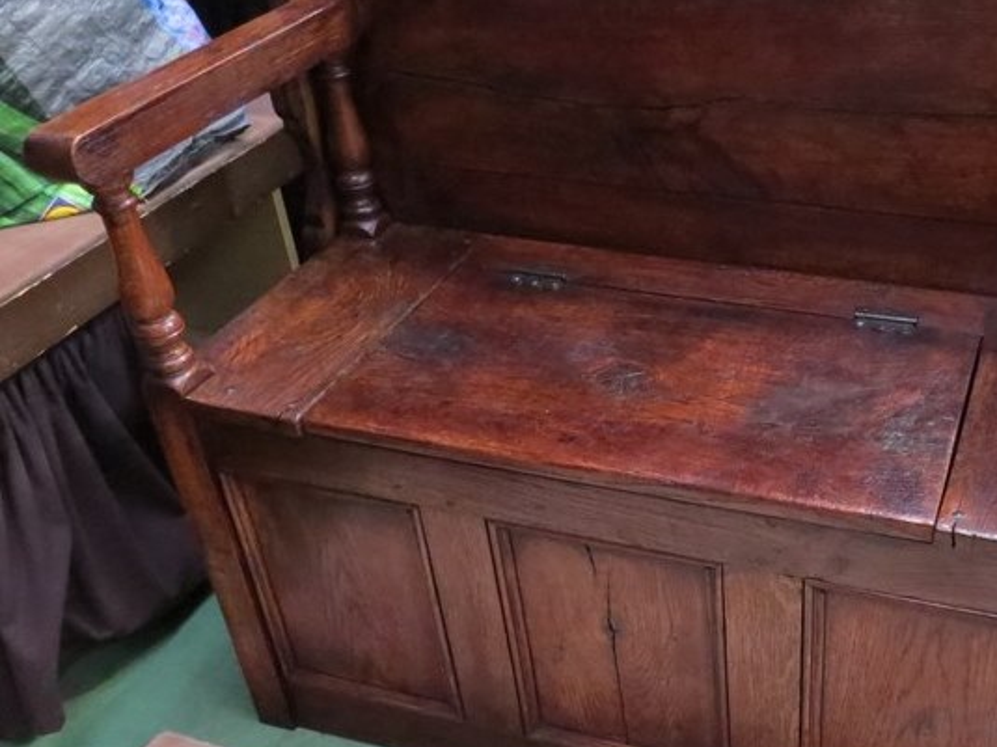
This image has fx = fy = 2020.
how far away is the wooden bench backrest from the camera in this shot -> 211 cm
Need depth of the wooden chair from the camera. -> 206 cm
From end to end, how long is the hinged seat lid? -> 60 cm
